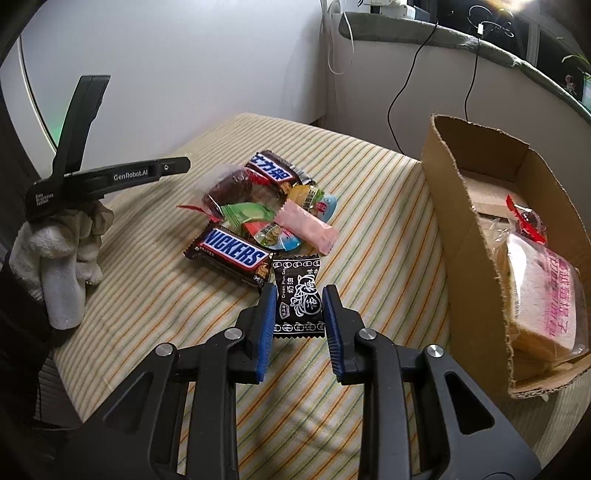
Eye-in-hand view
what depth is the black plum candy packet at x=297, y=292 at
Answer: I'd estimate 11.6 centimeters.
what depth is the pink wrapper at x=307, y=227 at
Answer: I'd estimate 16.9 centimeters.
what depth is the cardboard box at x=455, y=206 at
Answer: I'd estimate 13.3 centimeters.
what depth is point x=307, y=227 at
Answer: I'd estimate 16.9 centimeters.
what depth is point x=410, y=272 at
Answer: I'd estimate 15.2 centimeters.
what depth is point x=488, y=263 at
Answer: I'd estimate 8.4 centimeters.
